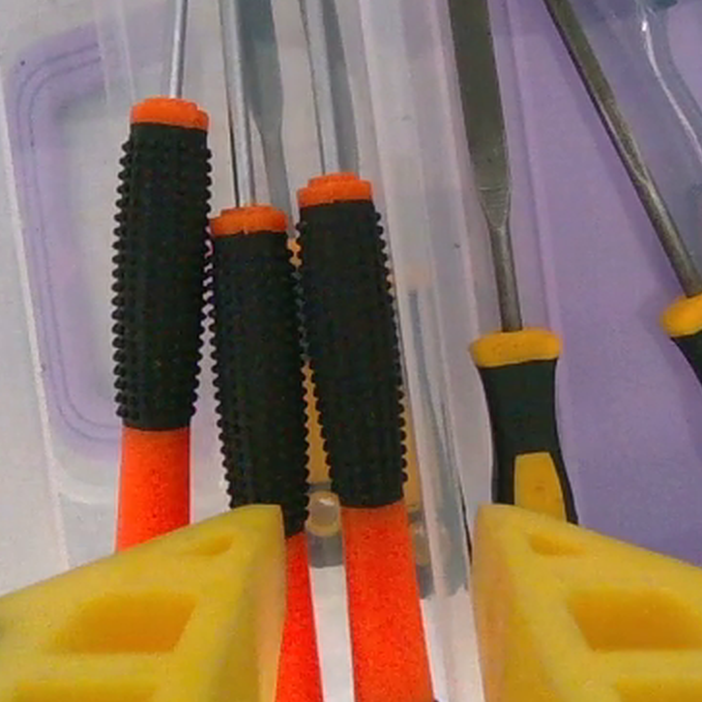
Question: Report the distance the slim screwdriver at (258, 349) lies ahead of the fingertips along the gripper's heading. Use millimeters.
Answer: 22

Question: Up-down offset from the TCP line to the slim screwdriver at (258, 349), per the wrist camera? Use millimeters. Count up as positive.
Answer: +15

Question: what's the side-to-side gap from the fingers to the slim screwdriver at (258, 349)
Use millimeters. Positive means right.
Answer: -17

